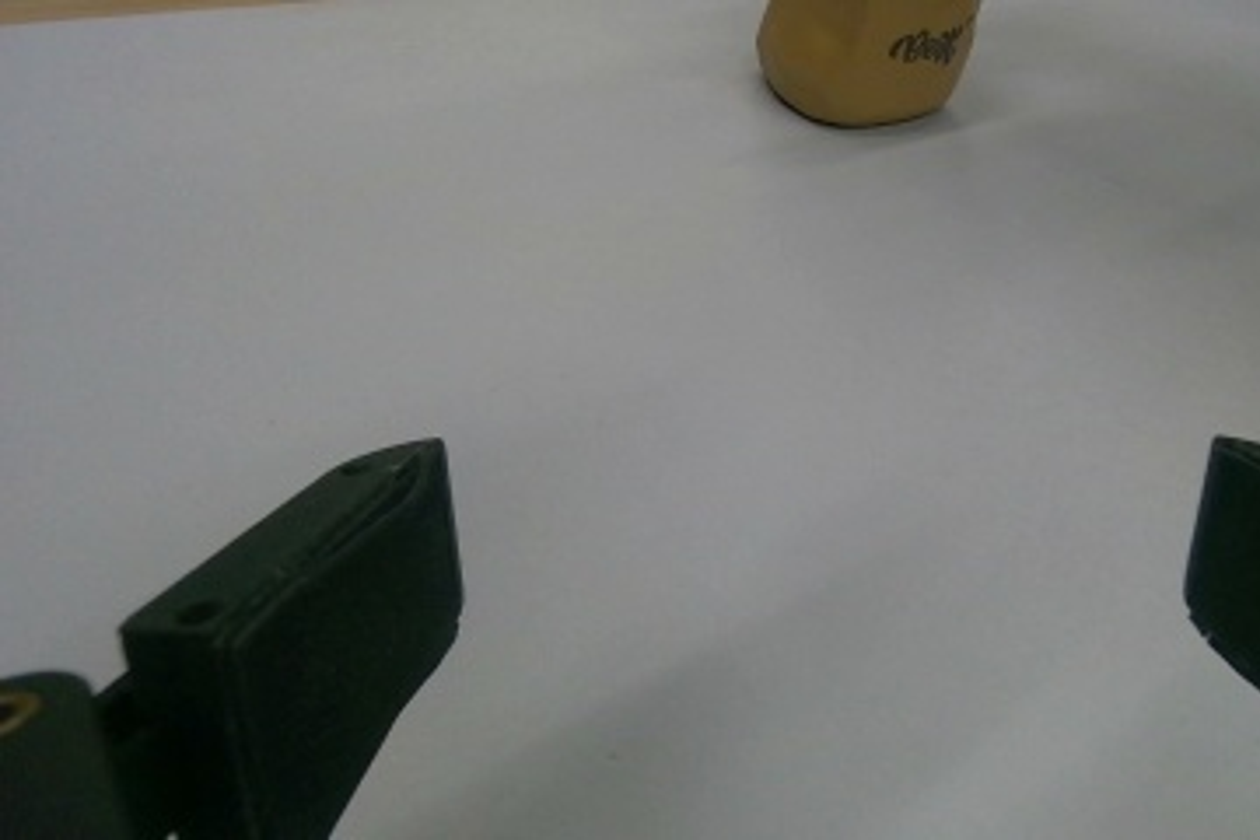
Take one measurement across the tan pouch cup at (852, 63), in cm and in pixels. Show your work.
True size ≈ 7.9 cm
Endpoints: (764, 63), (964, 63)
Size in pixels = 964 − 764 = 200 px
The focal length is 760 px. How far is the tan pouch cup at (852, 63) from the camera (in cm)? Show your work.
Distance = focal length × true size / size in pixels = 760 × 7.9 / 200 = 30.0 cm
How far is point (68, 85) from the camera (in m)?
0.253
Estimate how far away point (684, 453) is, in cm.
18.1
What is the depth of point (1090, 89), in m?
0.359
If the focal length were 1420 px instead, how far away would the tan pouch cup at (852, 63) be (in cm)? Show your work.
Distance = focal length × true size / size in pixels = 1420 × 7.9 / 200 = 56.1 cm
